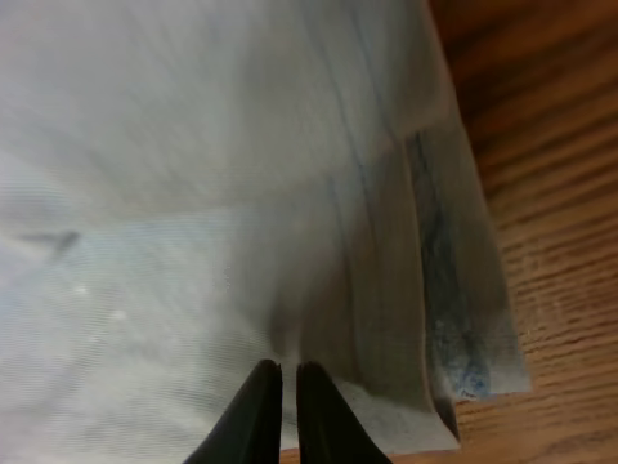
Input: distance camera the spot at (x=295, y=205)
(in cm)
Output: From where the picture was taken, the spot at (x=295, y=205) is about 8.9 centimetres away.
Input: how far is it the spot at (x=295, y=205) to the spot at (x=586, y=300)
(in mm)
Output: The spot at (x=295, y=205) and the spot at (x=586, y=300) sit about 66 millimetres from each other.
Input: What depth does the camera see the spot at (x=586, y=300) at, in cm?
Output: Seen from the camera, the spot at (x=586, y=300) lies at a depth of 9.2 centimetres.
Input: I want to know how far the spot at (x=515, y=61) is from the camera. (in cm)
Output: The camera sees the spot at (x=515, y=61) at a depth of 7.4 centimetres.
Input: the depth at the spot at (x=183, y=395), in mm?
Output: The distance between the lens and the spot at (x=183, y=395) is 123 millimetres.
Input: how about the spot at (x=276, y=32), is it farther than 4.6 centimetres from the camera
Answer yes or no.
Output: yes
